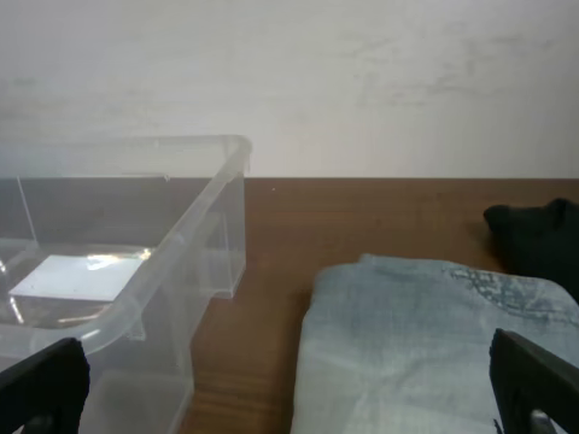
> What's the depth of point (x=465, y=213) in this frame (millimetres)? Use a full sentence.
Looking through the camera, point (x=465, y=213) is about 513 millimetres away.
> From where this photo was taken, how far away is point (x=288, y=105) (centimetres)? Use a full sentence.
From where the picture was taken, point (x=288, y=105) is about 58.6 centimetres away.
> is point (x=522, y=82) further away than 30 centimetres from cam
Yes
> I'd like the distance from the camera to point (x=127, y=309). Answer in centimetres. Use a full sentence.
From the viewpoint of this photo, point (x=127, y=309) is 18.3 centimetres away.
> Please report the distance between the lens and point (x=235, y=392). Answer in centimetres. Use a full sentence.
In camera coordinates, point (x=235, y=392) has a depth of 29.2 centimetres.
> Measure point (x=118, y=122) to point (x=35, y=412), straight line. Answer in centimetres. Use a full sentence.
A string stretched from point (x=118, y=122) to point (x=35, y=412) would measure 63.7 centimetres.
